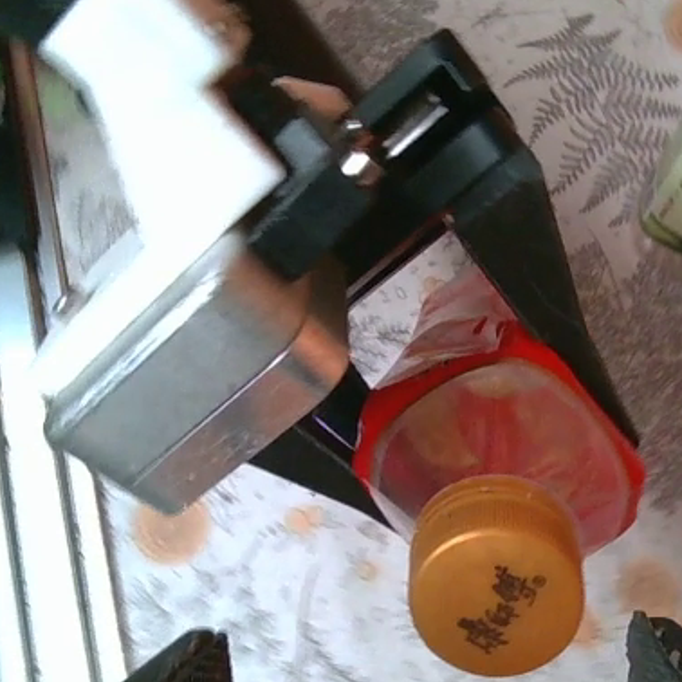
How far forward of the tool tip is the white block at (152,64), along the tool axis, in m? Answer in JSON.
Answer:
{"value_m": 0.023}
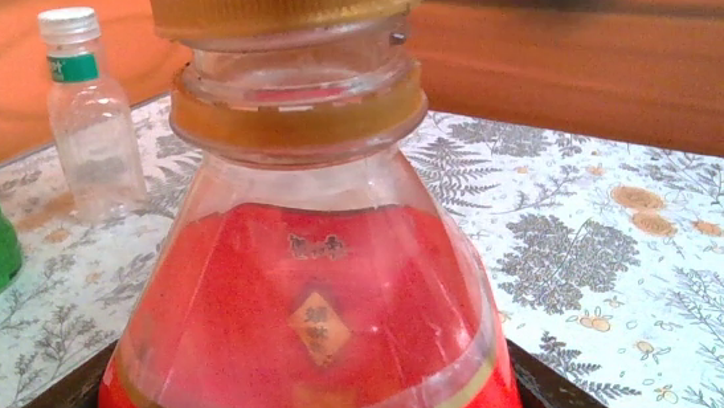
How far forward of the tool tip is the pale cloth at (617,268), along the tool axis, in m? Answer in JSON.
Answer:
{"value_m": 0.221}
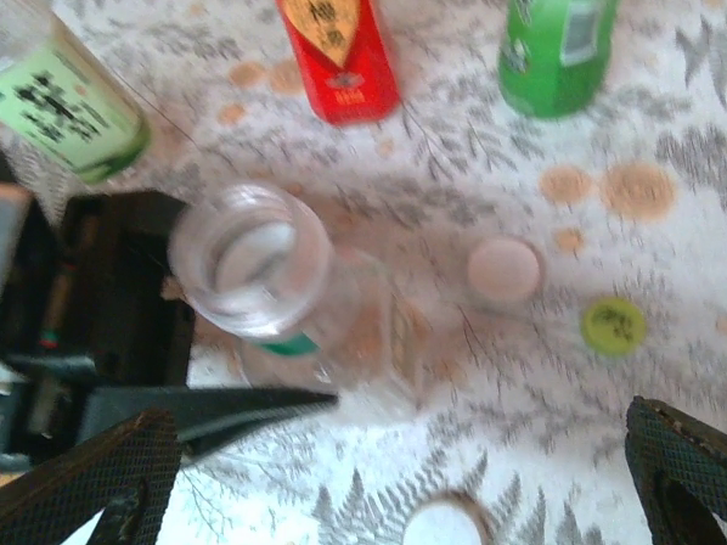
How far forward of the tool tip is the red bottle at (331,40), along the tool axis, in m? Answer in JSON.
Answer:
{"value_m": 0.222}
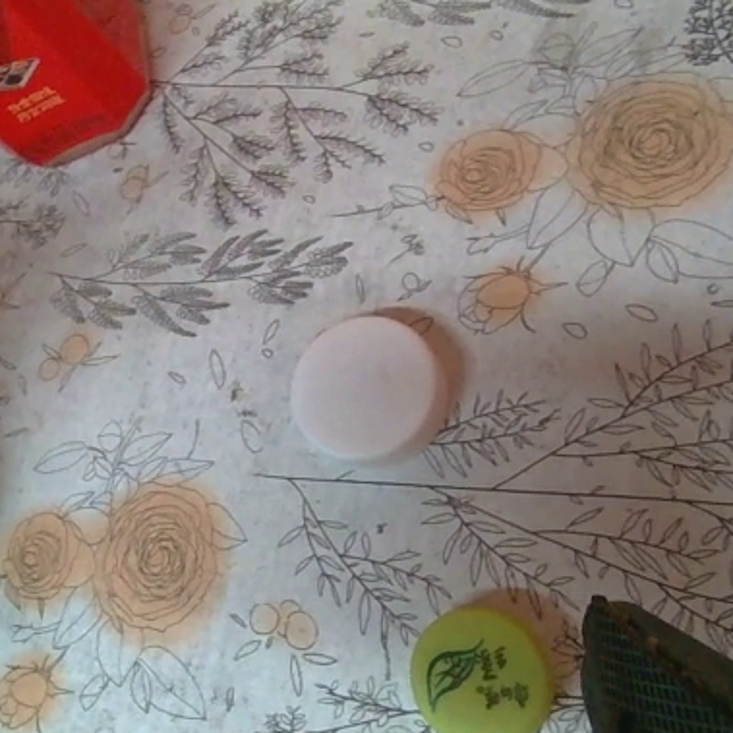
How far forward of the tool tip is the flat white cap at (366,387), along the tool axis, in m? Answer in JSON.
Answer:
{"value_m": 0.101}
